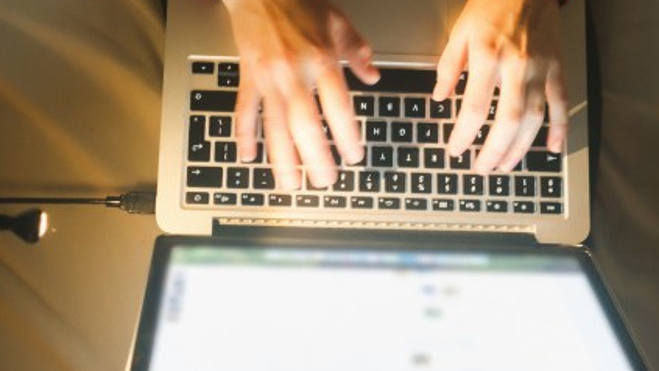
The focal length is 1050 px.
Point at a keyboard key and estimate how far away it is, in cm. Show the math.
Position in the image: (396, 81)
Edges: (345, 81), (433, 80)
Span in pixels = sqrt((433 - 345)^2 + (81 - 80)^2) = 88 px
True span ≈ 6.4 cm
Distance from the camera = focal length * true span / span in pixels = 1050 * 6.4 / 88 = 76.4 cm
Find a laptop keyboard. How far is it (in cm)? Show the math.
Position in the image: (384, 166)
Edges: (187, 141), (561, 175)
Span in pixels = sqrt((561 - 187)^2 + (175 - 141)^2) = 376 px
True span ≈ 26.4 cm
Distance from the camera = focal length * true span / span in pixels = 1050 * 26.4 / 376 = 73.7 cm
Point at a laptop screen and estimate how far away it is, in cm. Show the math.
Position in the image: (382, 331)
Edges: (144, 321), (634, 349)
Span in pixels = sqrt((634 - 144)^2 + (349 - 321)^2) = 491 px
True span ≈ 30.3 cm
Distance from the camera = focal length * true span / span in pixels = 1050 * 30.3 / 491 = 64.8 cm
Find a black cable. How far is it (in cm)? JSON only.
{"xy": [30, 217], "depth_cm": 73.7}
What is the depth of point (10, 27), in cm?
82.6
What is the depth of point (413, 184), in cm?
73.4
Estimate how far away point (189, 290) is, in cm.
65.1
